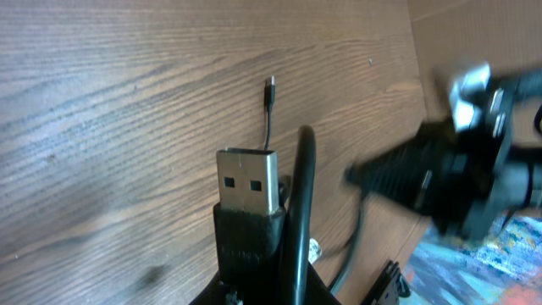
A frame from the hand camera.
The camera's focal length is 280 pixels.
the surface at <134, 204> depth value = 260 millimeters.
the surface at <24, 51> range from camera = 212 millimeters.
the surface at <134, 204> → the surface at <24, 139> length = 98 millimeters.
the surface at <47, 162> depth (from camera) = 217 millimeters.
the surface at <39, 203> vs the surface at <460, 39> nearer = The surface at <39, 203>.
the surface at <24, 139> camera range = 209 millimeters.
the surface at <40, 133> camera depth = 215 millimeters.
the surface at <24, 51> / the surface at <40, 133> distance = 64 millimeters.
